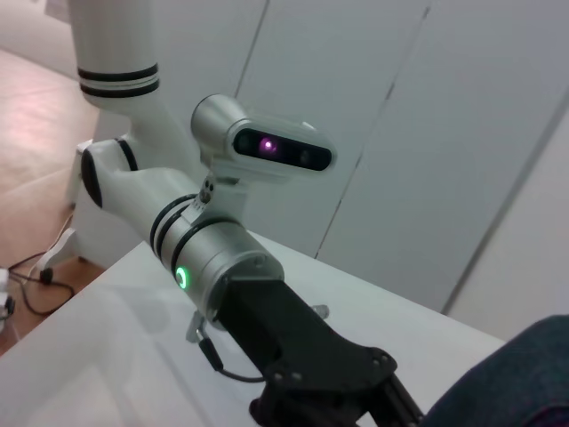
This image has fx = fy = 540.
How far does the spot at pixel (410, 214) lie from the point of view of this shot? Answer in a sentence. The camera is separated from the spot at pixel (410, 214) by 134.6cm.
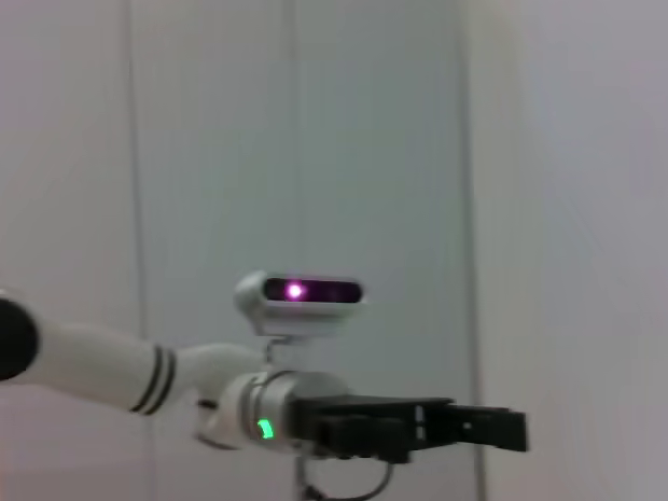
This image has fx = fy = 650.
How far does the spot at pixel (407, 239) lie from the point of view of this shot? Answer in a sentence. The camera is separated from the spot at pixel (407, 239) by 110.1cm.
